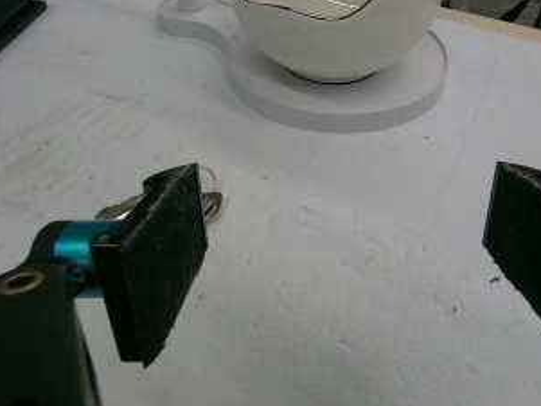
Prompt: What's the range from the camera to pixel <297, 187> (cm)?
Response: I'd estimate 22.1 cm.

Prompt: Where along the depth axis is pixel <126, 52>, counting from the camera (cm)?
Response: Roughly 33.0 cm from the viewpoint.

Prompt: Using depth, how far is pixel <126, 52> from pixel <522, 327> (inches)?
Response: ~13.1 in

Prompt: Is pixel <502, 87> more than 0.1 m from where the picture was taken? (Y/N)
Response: Y

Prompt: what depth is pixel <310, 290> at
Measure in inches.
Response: Roughly 7.0 in.

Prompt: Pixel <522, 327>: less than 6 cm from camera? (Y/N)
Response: N

